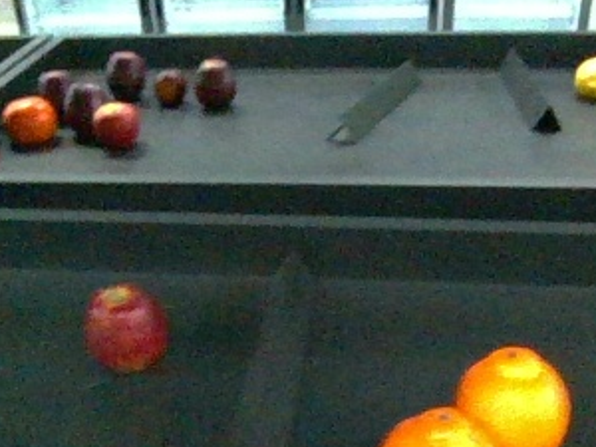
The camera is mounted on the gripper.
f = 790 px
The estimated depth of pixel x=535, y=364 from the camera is 62 cm.
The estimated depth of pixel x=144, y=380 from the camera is 76 cm.
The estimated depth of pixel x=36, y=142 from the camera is 133 cm.
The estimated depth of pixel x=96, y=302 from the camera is 78 cm.
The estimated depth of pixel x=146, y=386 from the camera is 76 cm.
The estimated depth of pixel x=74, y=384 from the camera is 77 cm.
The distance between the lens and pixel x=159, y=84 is 151 cm.
